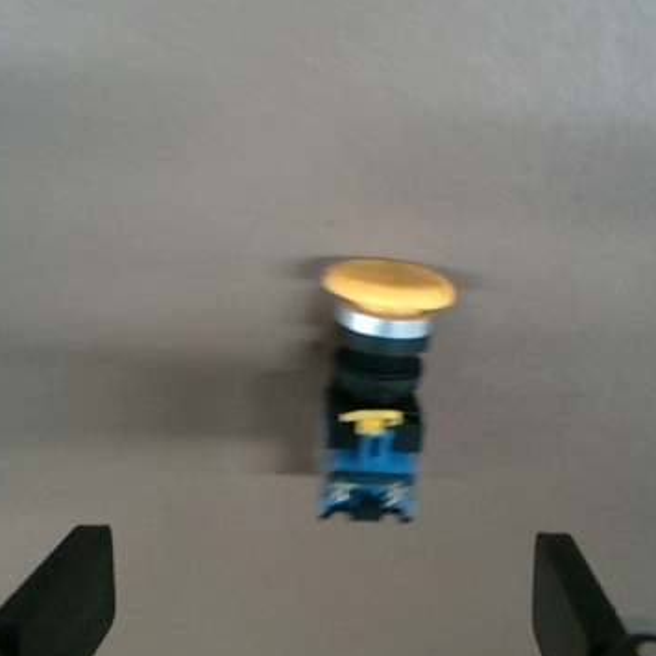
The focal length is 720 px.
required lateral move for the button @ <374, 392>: Right.
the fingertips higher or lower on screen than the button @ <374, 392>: Lower.
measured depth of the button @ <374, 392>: 8.3 inches.
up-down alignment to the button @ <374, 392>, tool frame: Up by 1.2 inches.
